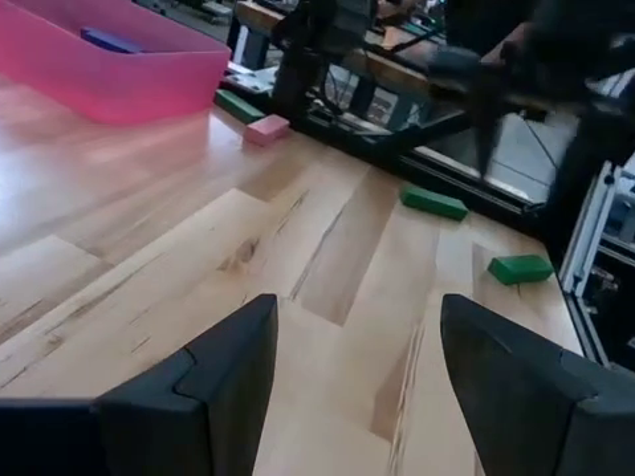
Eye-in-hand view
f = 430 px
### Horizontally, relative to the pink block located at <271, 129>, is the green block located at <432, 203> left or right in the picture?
right

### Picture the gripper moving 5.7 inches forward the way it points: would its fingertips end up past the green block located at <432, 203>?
no

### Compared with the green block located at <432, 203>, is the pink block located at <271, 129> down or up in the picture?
up

